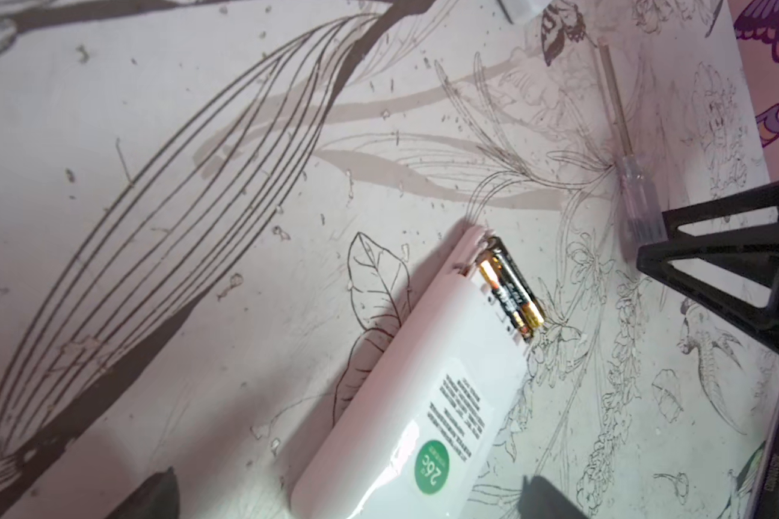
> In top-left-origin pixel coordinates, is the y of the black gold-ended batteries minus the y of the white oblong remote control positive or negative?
negative
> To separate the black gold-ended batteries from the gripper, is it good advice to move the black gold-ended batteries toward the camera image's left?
no
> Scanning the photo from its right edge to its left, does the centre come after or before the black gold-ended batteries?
after
